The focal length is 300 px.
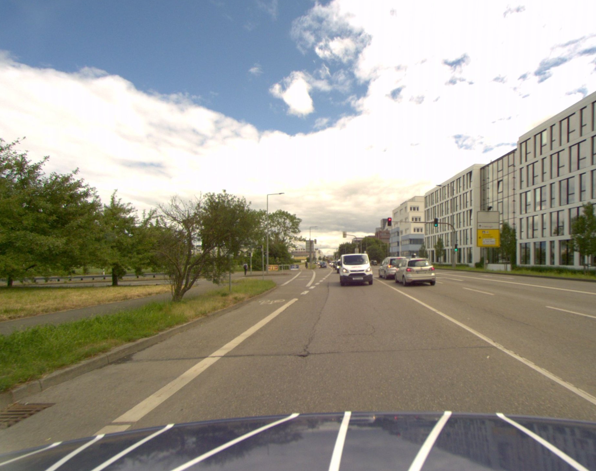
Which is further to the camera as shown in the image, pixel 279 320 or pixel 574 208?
pixel 574 208

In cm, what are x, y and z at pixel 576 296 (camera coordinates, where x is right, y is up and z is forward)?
(1040, -223, 928)

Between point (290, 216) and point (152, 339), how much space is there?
195 feet

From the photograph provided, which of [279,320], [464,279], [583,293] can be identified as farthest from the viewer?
[464,279]

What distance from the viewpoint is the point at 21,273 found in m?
27.4

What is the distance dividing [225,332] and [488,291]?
11.3 m

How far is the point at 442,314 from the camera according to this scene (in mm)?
7740

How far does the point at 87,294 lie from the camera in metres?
14.7

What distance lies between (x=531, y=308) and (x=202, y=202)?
1046cm

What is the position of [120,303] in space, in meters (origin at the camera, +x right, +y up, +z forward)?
(-6.63, -2.68, 12.58)

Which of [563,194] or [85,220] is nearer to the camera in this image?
[85,220]

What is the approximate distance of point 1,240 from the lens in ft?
41.4

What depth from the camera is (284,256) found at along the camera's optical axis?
196 feet

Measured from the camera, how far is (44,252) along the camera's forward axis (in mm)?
14033

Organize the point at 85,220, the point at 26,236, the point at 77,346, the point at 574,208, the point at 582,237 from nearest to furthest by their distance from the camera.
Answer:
the point at 77,346 < the point at 26,236 < the point at 85,220 < the point at 582,237 < the point at 574,208

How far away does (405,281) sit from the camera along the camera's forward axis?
49.7ft

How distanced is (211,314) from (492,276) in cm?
2054

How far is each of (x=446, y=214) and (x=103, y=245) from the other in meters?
61.5

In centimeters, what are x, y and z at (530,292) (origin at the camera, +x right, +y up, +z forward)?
(987, -239, 1089)

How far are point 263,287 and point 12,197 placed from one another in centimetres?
1062

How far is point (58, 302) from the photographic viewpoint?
1160 cm

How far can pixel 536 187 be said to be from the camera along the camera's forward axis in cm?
3454

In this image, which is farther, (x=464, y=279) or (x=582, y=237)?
(x=582, y=237)
